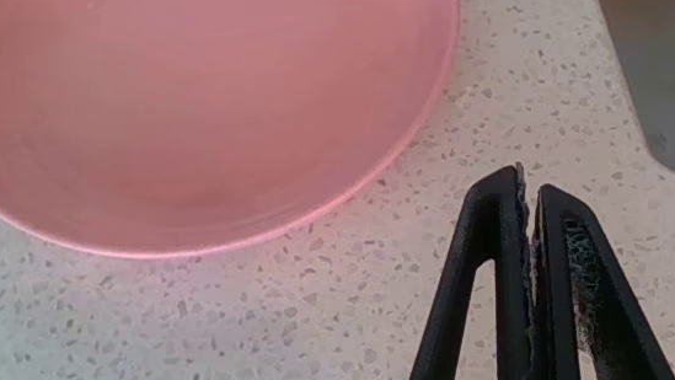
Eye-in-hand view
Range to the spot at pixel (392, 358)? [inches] Approx. 10.5 in
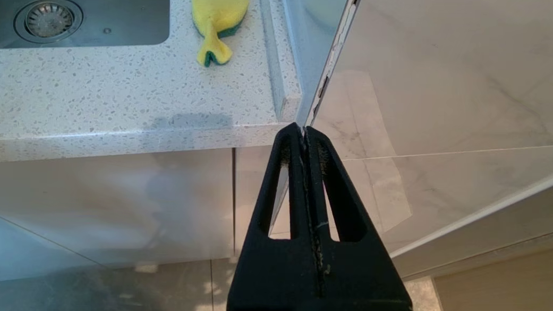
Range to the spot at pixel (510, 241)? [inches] Approx. 30.4 in
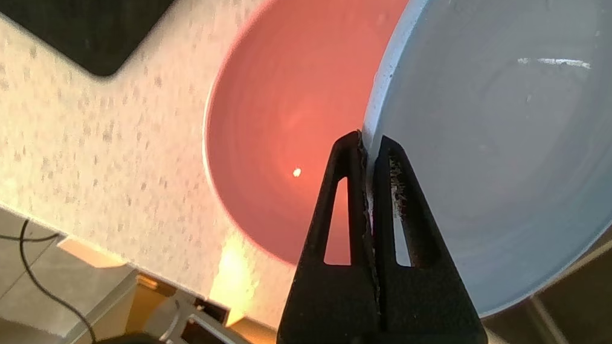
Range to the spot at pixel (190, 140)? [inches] Approx. 8.8 in
